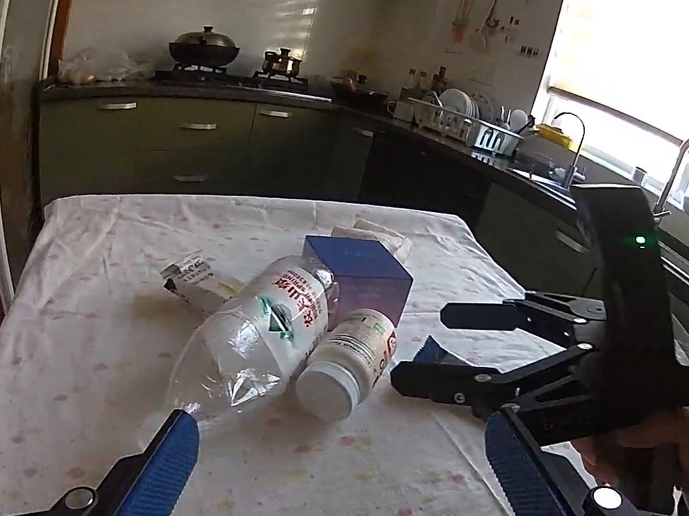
Does the white pill bottle at pixel x=349, y=359 span more than 70 millimeters in width? Return a boolean. Answer: False
Within the camera frame, is the white pill bottle at pixel x=349, y=359 situated up or down from the purple box at pixel x=371, y=277? Answer: Down.
